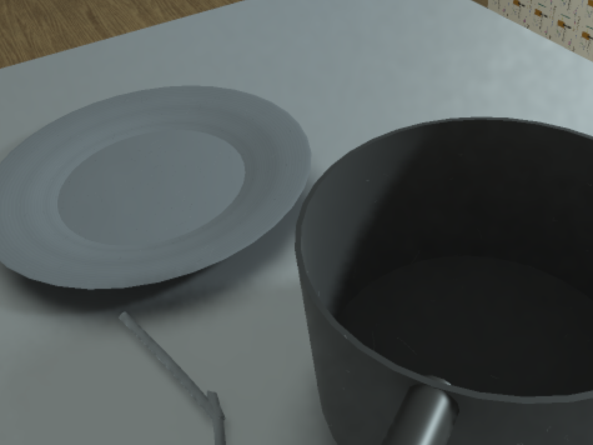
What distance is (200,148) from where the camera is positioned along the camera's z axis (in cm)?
60.2

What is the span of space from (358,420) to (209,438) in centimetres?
10.6

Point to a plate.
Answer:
(144,186)

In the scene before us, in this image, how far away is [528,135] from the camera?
1.306 feet

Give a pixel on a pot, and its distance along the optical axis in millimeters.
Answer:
(501, 310), 431 millimeters

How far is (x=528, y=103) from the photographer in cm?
61.7

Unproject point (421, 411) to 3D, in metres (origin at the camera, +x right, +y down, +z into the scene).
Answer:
(0.047, 0.071, 0.254)

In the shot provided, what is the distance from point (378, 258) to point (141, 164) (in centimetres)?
24.7

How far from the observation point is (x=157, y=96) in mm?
655

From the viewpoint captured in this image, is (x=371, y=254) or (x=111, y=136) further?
(x=111, y=136)

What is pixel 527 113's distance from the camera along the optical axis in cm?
60.5

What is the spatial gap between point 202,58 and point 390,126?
248 mm

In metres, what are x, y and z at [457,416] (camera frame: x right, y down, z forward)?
(0.065, 0.078, 0.272)

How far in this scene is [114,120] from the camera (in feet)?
2.089

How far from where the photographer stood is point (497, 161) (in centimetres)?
41.7

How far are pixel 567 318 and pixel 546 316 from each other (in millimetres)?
13

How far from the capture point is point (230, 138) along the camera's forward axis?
23.91 inches
